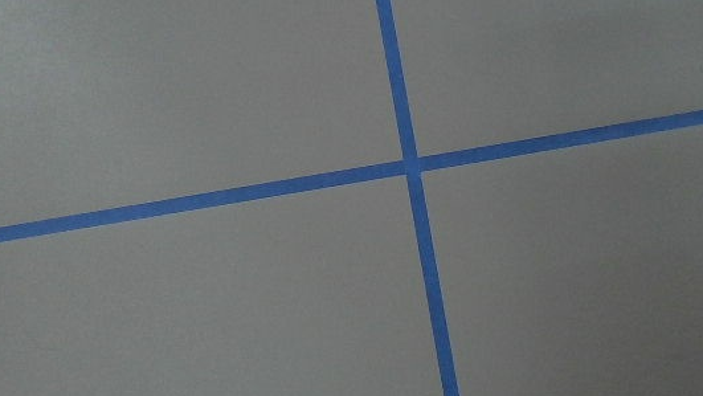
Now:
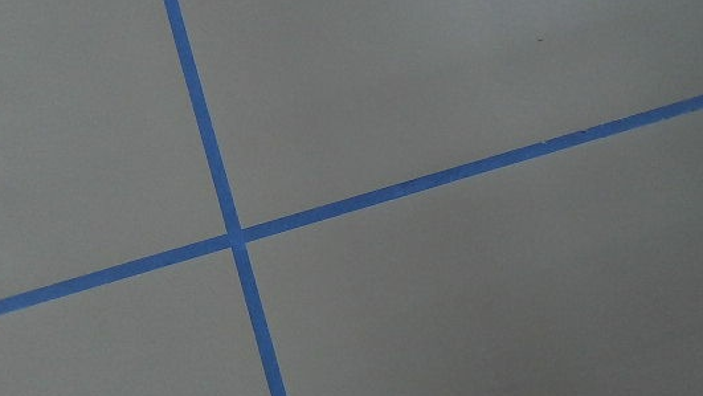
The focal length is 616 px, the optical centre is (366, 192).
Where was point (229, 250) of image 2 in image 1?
[404, 177]
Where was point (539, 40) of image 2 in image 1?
out of view
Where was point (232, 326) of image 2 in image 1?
[399, 253]
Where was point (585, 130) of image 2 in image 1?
out of view
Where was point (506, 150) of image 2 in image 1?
out of view
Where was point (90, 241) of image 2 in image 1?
[268, 151]
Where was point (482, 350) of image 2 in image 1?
[654, 313]
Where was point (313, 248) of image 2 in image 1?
[489, 185]
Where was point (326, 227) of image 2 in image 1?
[505, 165]
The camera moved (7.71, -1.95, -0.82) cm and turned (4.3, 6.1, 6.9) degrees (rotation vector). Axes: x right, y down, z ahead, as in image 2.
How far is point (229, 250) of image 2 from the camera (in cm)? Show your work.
Match in image 1: (404, 177)
Lens distortion: small
Corrected for the turn = (404, 177) rotated by (-4.3, -6.1, -6.9) degrees = (339, 223)
Shift in x = 339 - 229 = 110 px
Pixels from centre = 339 - 366 = -27 px
Depth = (focal length · move right - pixels from centre · move ahead) / shift = (616 · 7.71 - (-27) · (-0.82)) / 110 = (4749.36 - 22.14) / 110 = 4727.22 / 110 = 43.0 cm
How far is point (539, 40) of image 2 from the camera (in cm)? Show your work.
Match in image 1: out of view, so can't triangulate
Depth by eye ≈ 47.0 cm
